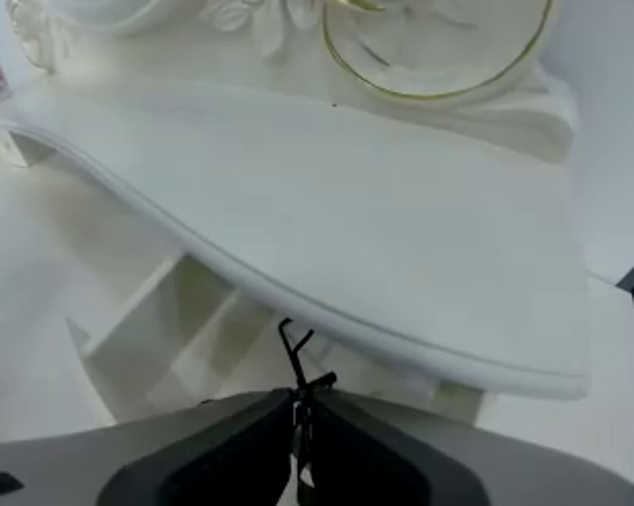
Question: What depth does the camera see the shelf near (327,218) at?
A. 12.1 centimeters
B. 22.3 centimeters
Answer: A

Question: how far away is pixel (448,238) from the camera in this shot
A. 11.4 centimeters
B. 23.1 centimeters
Answer: A

Question: What's the depth of pixel (427,461) in this frame?
A. 6.6 centimeters
B. 3.9 centimeters
Answer: A

Question: What depth would a depth sensor at the camera report for pixel (189,35)?
A. 37.5 centimeters
B. 19.7 centimeters
C. 71.1 centimeters
D. 10.4 centimeters
Answer: B

Question: How far off is pixel (189,35) from the shelf near (327,218)?
A. 33.1 centimeters
B. 7.4 centimeters
C. 12.2 centimeters
D. 20.1 centimeters
Answer: D

Question: i need the depth for pixel (68,125)
A. 10.3 centimeters
B. 20.0 centimeters
C. 2.7 centimeters
D. 5.3 centimeters
Answer: B

Question: Is pixel (308,308) at a shallower depth than pixel (152,48)?
A. Yes
B. No
Answer: A

